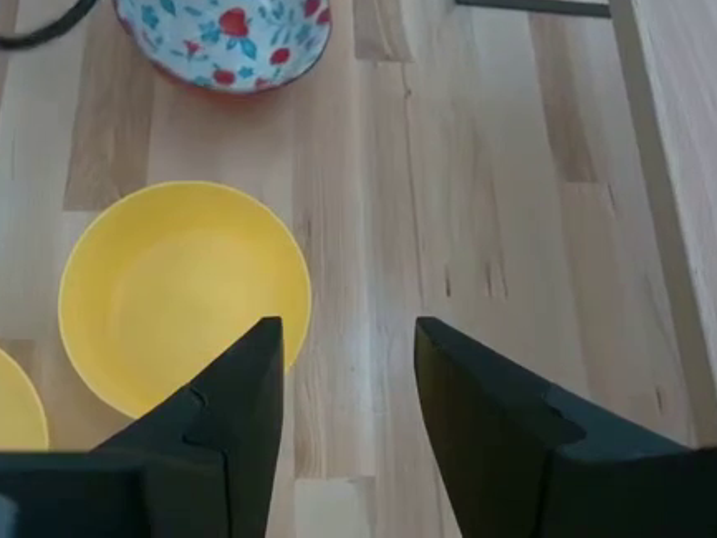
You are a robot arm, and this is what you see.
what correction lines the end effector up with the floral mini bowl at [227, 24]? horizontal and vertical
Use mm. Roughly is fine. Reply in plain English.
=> To line the gripper up with the floral mini bowl at [227, 24], it should move 54 mm to the left and 66 mm up.
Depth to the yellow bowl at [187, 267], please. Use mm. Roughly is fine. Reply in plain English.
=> The yellow bowl at [187, 267] sits 303 mm from the camera.
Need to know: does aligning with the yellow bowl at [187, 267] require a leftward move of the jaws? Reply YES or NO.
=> YES.
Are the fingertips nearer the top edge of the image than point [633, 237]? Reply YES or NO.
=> NO.
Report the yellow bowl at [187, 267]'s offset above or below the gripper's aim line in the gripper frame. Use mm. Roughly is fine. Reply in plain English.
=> The TCP, moving up or down in the gripper's own frame to center on the yellow bowl at [187, 267], needs to go 64 mm down.
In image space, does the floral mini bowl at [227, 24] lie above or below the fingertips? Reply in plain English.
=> In the camera image, the floral mini bowl at [227, 24] is above the fingertips.
